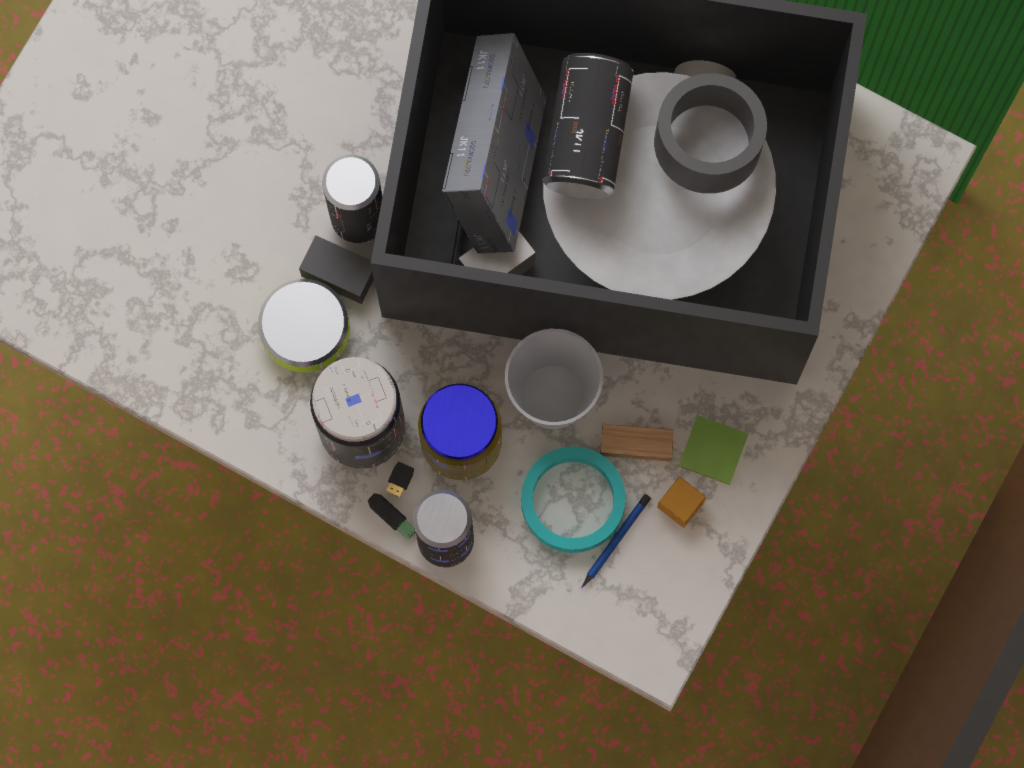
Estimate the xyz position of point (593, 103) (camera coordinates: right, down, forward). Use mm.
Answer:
(74, -254, 2802)

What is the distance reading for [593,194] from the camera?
9.278 feet

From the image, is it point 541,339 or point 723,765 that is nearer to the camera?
point 541,339

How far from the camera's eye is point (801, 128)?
298.2 cm

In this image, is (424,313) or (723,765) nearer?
(424,313)

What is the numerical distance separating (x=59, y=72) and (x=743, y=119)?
0.672 metres

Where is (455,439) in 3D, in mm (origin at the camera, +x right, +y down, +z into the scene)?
(-52, 51, 2821)

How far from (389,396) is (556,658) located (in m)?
0.878

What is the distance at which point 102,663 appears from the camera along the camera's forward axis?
359.6 cm

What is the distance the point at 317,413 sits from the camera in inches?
109.69

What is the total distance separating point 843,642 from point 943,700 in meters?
0.803

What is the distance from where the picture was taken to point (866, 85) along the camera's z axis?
3475mm

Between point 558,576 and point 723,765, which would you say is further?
point 723,765

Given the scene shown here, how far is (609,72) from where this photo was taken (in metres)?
2.809

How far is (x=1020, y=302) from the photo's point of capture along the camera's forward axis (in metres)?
3.676

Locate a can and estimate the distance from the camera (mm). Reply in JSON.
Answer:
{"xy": [588, 126], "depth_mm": 2799}

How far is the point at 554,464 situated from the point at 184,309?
38.4 cm

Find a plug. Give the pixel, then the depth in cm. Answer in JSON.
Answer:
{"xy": [390, 515], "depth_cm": 290.1}

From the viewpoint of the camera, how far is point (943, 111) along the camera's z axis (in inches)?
134.70
